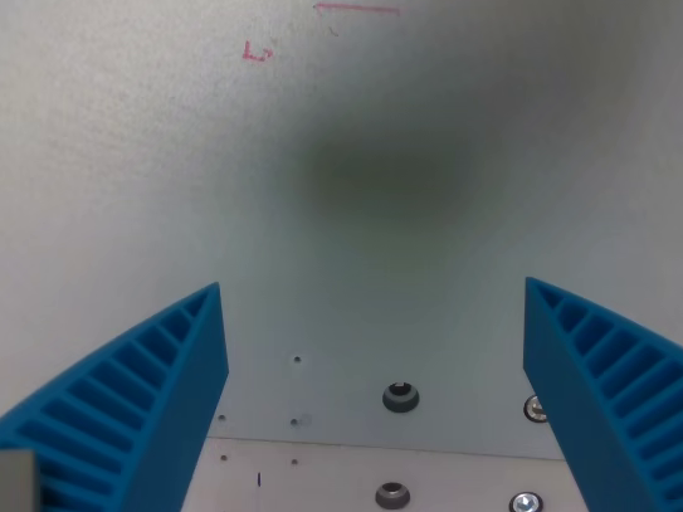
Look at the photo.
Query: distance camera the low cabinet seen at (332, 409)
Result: Low cabinet not found.
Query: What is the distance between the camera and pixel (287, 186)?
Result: About 33.6 cm.
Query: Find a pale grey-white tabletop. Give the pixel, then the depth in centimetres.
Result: (150, 162), 33.3 cm
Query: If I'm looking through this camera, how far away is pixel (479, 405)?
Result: About 38.0 cm.
